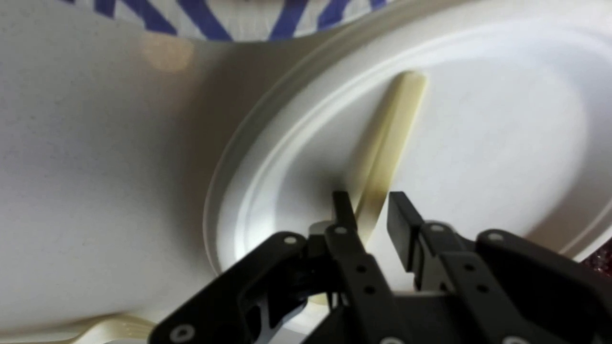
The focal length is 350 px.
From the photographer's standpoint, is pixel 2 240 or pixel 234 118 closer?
pixel 234 118

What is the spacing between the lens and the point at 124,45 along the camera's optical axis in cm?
11.4

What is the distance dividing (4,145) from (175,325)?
10.3 cm

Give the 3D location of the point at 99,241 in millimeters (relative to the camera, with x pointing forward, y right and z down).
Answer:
(169, -101, 33)

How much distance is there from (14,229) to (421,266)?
0.572 feet

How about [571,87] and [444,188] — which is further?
[444,188]

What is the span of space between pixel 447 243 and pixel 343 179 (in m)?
0.062

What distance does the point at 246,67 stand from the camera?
12.6 cm

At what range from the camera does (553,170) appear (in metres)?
0.187

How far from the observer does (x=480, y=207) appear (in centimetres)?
20.1

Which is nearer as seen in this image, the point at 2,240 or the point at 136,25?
the point at 136,25

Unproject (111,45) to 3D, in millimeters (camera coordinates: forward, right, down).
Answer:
(113, -64, -42)

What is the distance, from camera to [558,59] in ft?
0.458

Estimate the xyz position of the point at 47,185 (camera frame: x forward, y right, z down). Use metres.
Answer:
(0.144, -0.107, 0.005)

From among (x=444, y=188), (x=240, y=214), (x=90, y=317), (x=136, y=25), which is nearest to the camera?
(x=136, y=25)

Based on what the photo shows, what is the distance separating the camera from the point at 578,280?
9.7cm

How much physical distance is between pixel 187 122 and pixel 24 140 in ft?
0.193

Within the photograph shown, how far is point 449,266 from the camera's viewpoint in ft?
0.321

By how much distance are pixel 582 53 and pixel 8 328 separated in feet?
1.039

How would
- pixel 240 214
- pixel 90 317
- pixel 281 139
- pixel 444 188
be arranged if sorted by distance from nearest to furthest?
pixel 281 139 → pixel 240 214 → pixel 444 188 → pixel 90 317

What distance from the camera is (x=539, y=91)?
15.3 centimetres

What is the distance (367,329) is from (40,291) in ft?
0.632

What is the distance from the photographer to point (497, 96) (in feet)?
0.496
